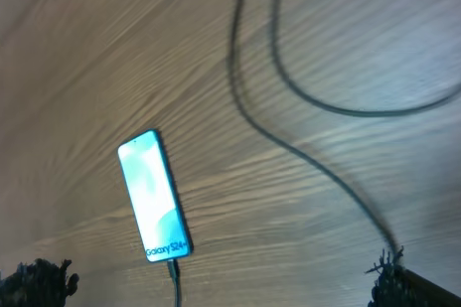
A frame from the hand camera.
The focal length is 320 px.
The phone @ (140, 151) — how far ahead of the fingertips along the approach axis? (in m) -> around 0.305m
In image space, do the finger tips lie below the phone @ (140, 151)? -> yes
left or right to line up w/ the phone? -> left
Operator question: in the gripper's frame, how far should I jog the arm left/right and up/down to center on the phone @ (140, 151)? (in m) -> left by 0.106m, then down by 0.089m
